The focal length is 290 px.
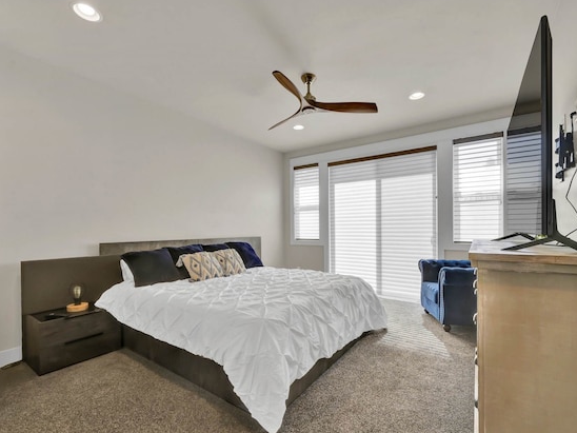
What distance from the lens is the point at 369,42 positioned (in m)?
2.40

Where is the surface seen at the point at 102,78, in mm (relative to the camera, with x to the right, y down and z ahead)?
(-1922, -1424, 3009)

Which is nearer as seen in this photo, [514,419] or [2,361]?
[514,419]

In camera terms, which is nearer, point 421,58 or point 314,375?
point 314,375

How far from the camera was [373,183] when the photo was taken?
4.81m

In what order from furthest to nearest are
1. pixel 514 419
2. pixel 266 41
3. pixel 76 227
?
pixel 76 227 > pixel 266 41 > pixel 514 419

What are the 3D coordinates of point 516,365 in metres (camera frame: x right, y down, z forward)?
(0.76, 0.49, 0.97)

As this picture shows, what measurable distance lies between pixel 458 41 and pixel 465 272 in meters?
2.11

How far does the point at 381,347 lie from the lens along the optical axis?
280 cm

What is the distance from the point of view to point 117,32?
2.27 meters

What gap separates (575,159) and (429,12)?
1349 millimetres

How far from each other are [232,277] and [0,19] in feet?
9.18

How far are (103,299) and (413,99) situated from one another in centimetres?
393

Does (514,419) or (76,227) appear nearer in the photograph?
(514,419)

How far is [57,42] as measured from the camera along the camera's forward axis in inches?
95.0

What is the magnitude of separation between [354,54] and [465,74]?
1230mm

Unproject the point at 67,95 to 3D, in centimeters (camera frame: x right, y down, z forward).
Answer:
(-219, -120, 288)

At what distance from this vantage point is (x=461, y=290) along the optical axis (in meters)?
2.99

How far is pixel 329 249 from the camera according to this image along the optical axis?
5.23 metres

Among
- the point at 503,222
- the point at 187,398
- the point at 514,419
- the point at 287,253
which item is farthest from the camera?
the point at 287,253

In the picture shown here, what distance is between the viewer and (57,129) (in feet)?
9.19

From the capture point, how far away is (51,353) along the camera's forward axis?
7.59ft

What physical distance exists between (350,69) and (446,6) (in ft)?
2.98
